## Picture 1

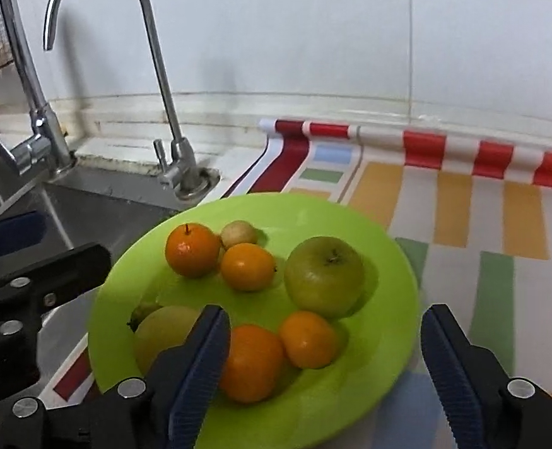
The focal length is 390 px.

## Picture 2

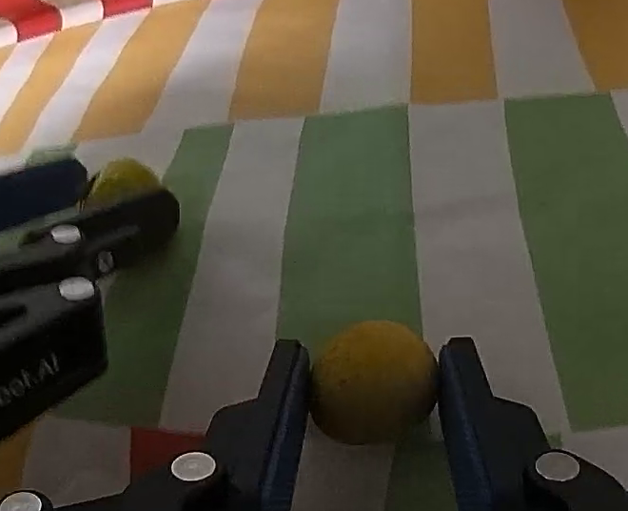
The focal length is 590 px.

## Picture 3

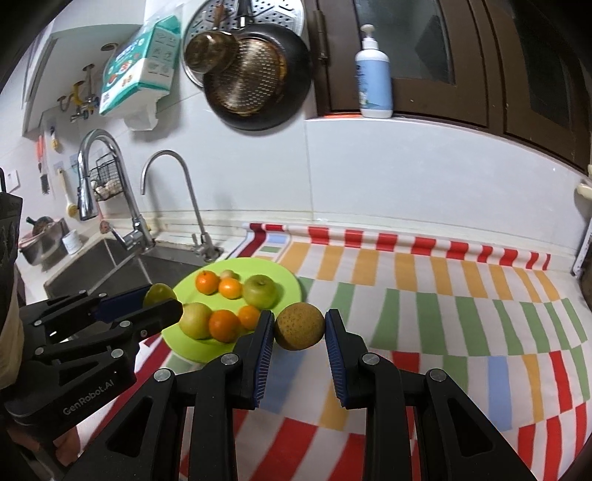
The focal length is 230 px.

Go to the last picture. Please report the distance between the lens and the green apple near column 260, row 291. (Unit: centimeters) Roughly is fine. Looks like 30 cm.
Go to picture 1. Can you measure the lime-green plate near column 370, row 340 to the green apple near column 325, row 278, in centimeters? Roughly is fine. That's roughly 5 cm.
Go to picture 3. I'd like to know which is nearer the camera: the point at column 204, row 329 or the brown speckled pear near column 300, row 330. That would be the brown speckled pear near column 300, row 330.
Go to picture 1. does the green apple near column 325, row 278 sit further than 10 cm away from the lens yes
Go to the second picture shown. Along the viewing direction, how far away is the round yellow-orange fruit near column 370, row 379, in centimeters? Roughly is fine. It's roughly 11 cm from the lens.
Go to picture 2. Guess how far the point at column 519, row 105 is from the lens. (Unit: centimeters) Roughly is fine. Roughly 18 cm from the viewpoint.
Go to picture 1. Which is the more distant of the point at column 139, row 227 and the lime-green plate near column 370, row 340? That would be the point at column 139, row 227.
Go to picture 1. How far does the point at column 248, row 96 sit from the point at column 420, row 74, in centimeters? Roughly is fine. About 20 cm.
